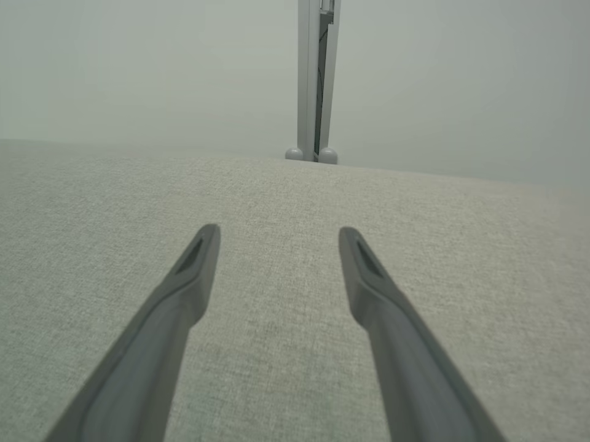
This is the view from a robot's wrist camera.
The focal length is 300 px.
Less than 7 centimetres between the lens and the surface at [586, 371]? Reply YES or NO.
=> NO
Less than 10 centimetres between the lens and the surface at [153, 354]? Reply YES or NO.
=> YES
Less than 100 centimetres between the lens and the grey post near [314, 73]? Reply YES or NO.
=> YES
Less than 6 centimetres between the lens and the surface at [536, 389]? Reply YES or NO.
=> NO
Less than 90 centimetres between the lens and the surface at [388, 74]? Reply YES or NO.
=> YES
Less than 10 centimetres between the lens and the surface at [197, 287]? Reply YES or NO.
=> YES
